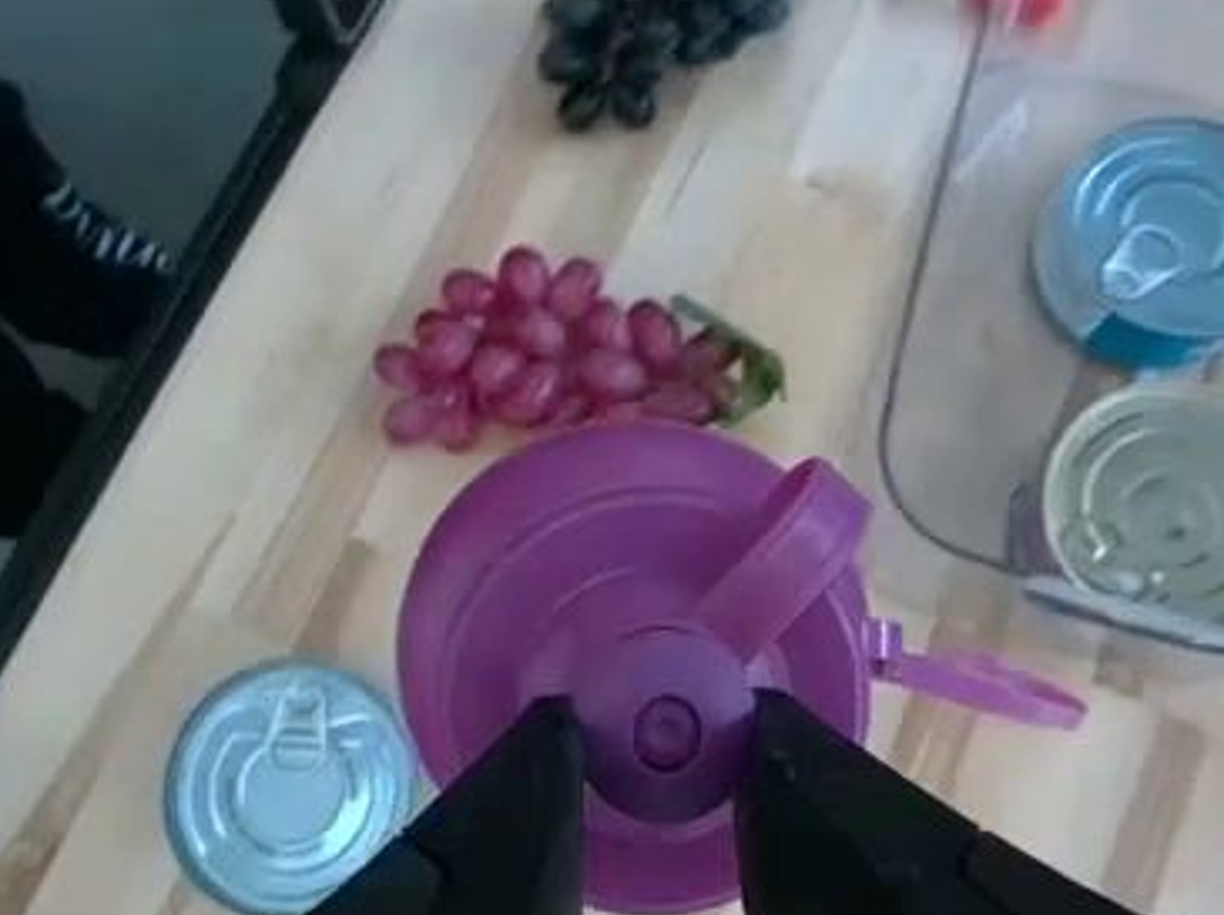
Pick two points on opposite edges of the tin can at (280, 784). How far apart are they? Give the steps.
Real span ~ 8.3 cm
Endpoints: (187, 869), (378, 695)
Span in the image = sqrt((378 - 187)**2 + (869 - 695)**2) = 258 px
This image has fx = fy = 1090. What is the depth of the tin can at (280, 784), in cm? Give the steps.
Depth = focal length * real span / span in the image = 1090 * 8.3 / 258 = 35.1 cm
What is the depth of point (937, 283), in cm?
41.7
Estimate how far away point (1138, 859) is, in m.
0.367
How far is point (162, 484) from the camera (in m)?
0.416
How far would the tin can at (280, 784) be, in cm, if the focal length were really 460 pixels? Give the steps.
Depth = focal length * real span / span in the image = 460 * 8.3 / 258 = 14.8 cm
